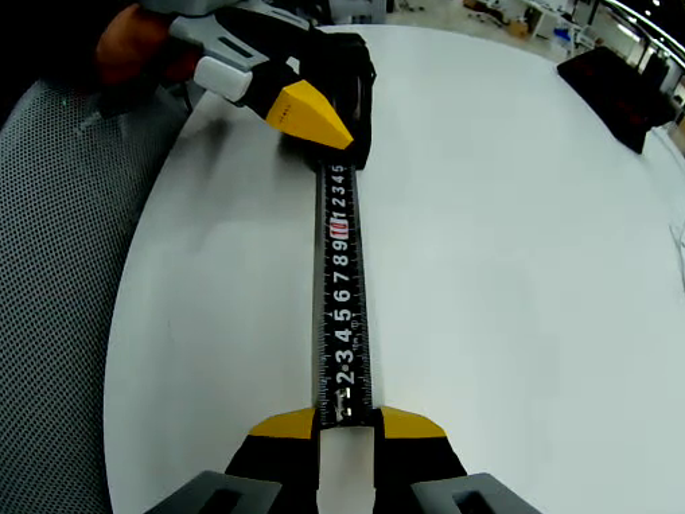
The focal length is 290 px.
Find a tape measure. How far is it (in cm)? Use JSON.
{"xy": [339, 291], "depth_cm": 12.7}
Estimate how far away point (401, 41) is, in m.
0.33
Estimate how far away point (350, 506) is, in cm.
10.3
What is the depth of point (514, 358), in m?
0.14
